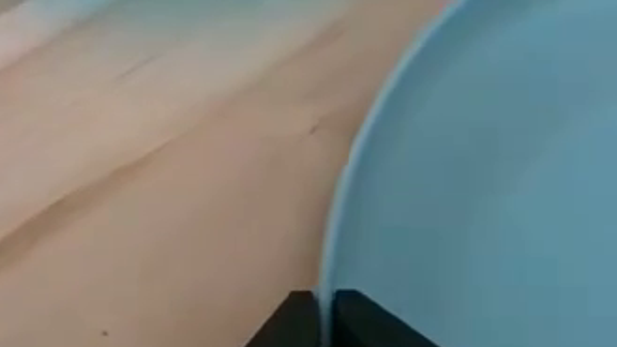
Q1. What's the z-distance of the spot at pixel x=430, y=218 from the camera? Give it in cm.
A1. ~13.3 cm

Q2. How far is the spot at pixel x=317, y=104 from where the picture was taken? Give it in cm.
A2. ~14.5 cm

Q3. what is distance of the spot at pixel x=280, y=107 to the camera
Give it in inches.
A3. ~5.6 in

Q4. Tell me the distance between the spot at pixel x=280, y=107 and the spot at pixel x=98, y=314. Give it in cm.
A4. ~6.2 cm

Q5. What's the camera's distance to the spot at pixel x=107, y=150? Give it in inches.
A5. ~5.3 in

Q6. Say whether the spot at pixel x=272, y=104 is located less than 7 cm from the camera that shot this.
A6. no

